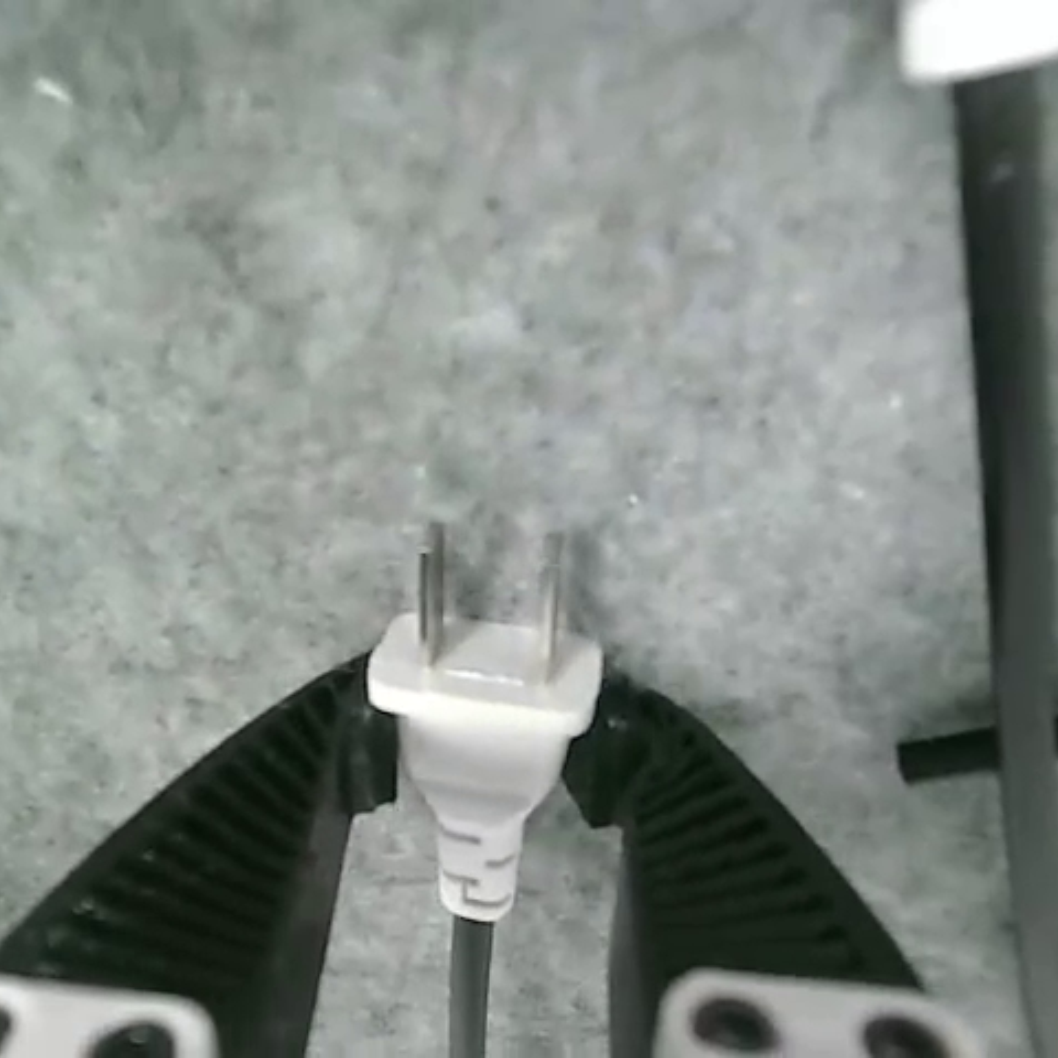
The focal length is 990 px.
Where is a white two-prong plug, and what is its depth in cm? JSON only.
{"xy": [492, 699], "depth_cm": 10.5}
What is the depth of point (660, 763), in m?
0.10
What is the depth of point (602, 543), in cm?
10.6
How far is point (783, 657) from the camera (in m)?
0.11
